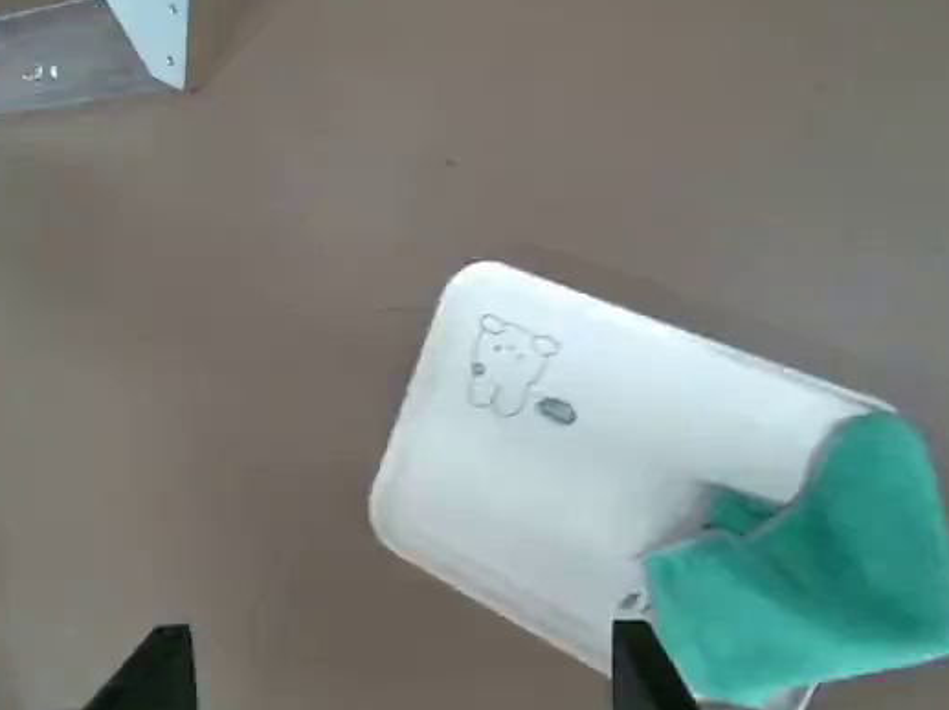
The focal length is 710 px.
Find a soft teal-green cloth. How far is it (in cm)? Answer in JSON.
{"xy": [836, 584], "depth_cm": 38.3}
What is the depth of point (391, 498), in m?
0.53
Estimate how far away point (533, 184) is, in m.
0.49
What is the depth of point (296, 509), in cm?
56.6
